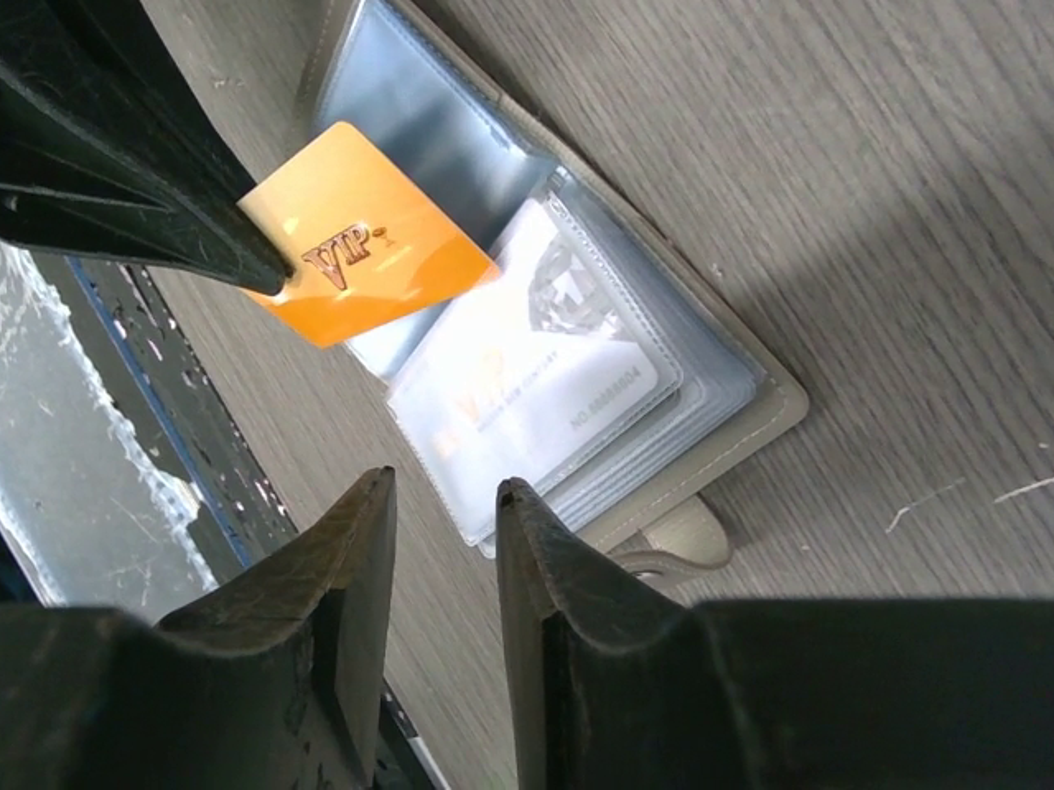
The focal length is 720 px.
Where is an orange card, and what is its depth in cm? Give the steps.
Location: (368, 231)
Edge pixels: (268, 177), (407, 315)
Size in pixels = sqrt((407 - 268)^2 + (315 - 177)^2) = 196 px
True size ≈ 5.1 cm
Depth = focal length * true size / size in pixels = 720 * 5.1 / 196 = 18.7 cm
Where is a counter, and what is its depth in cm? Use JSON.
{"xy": [921, 165], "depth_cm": 12.7}
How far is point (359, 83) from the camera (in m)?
0.187
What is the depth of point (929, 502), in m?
0.147
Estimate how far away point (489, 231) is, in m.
0.180
